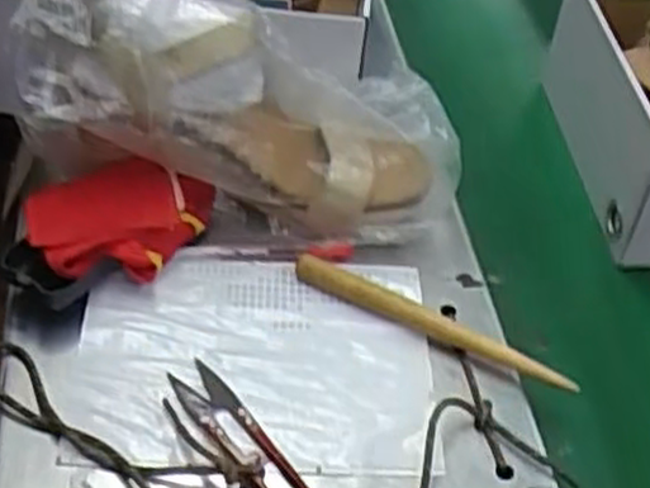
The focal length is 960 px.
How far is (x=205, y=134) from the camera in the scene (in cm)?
59.3

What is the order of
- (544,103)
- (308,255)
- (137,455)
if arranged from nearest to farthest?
(137,455), (308,255), (544,103)

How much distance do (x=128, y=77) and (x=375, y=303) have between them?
20.0cm

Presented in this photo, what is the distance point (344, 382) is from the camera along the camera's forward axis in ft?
1.802

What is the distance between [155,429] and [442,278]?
8.20 inches

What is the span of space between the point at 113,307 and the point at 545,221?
14.79 inches

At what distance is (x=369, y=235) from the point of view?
0.616 metres

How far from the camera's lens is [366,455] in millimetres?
514

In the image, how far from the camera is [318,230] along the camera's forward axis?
62.2cm

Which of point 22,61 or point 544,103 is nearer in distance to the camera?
point 22,61

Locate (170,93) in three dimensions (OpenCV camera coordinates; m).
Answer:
(-0.093, -0.091, 0.575)

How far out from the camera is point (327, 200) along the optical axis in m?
0.608

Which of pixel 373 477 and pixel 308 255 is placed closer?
pixel 373 477

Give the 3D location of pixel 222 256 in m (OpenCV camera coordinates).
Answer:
(-0.066, 0.008, 0.614)

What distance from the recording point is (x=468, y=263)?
2.026 feet

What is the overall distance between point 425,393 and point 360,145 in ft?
0.521

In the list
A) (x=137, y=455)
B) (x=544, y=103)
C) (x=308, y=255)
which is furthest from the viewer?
(x=544, y=103)

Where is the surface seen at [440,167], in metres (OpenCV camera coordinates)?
(0.075, -0.050, 0.635)

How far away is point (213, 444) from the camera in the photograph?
1.671 feet

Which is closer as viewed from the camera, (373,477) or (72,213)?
(373,477)

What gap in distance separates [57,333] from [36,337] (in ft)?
0.041

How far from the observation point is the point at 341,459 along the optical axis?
0.512 metres

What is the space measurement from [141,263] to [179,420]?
0.107 metres
